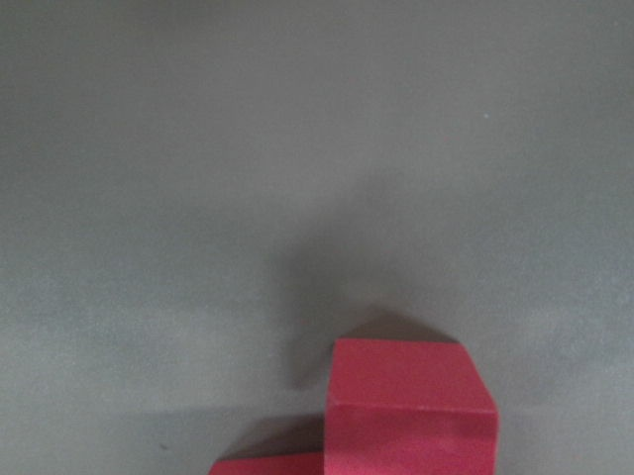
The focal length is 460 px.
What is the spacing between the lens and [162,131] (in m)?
0.17

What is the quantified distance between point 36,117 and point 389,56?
5.40 inches

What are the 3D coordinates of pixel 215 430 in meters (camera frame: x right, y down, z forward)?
(-0.043, 0.081, 0.194)

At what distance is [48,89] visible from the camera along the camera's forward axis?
17.6 cm

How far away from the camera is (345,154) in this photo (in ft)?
0.56

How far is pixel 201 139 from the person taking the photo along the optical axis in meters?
0.17

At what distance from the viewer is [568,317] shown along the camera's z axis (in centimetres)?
17.3

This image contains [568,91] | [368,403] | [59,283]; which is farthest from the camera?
[59,283]

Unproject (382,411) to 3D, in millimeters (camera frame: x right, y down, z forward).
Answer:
(19, 49, 130)

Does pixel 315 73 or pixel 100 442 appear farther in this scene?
pixel 100 442

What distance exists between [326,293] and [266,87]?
81 mm

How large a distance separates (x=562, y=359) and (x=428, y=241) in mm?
69

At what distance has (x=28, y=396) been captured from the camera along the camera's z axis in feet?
0.66

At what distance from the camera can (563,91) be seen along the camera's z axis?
160mm

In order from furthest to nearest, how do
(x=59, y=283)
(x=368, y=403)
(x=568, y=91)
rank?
1. (x=59, y=283)
2. (x=568, y=91)
3. (x=368, y=403)

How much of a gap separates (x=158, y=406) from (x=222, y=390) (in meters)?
0.03

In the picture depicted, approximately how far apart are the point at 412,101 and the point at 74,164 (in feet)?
0.43

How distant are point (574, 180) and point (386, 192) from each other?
0.218ft

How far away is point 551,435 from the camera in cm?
18.1

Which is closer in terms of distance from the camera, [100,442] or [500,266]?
[500,266]

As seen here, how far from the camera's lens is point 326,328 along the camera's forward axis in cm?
18.2

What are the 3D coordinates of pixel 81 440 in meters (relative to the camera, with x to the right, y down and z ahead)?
(-0.103, 0.089, 0.201)

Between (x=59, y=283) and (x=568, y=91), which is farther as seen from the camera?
(x=59, y=283)
